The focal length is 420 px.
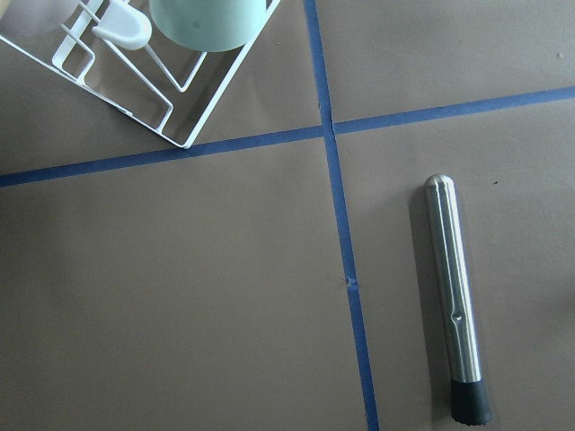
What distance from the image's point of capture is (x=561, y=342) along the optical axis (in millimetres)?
366

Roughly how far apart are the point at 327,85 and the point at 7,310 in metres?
0.339

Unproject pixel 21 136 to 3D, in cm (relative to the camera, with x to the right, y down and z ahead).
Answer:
(-22.9, -7.0, 35.7)

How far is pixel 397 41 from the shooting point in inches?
14.03

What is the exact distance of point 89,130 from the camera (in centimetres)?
35.7

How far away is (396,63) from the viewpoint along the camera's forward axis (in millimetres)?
357

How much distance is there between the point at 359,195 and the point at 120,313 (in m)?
0.231

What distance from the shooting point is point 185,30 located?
25.2 centimetres

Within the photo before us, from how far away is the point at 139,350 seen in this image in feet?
1.194

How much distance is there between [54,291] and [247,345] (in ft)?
0.571

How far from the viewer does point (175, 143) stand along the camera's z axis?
1.147ft

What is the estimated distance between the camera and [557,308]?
0.365 m

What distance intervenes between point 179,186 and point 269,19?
0.162 m

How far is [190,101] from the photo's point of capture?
35.5cm

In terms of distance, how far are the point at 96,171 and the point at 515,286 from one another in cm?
37.6

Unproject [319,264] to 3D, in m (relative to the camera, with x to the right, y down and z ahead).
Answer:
(0.027, 0.040, 0.362)

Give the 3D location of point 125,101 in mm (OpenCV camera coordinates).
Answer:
(-138, -100, 355)

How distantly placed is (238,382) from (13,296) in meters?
0.210
